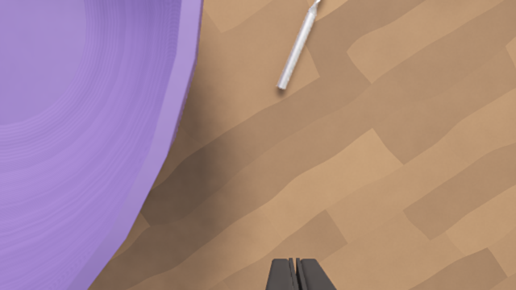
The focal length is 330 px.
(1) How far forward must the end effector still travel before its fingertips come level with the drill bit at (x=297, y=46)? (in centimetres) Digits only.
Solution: 1.1
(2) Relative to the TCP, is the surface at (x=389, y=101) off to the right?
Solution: yes
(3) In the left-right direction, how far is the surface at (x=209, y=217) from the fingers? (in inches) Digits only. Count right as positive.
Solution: -1.3
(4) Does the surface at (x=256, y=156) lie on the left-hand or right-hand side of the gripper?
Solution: left
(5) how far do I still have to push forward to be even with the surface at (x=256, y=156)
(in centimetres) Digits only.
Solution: 1.7
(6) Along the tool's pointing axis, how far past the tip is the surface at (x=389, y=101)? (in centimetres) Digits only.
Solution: 1.4
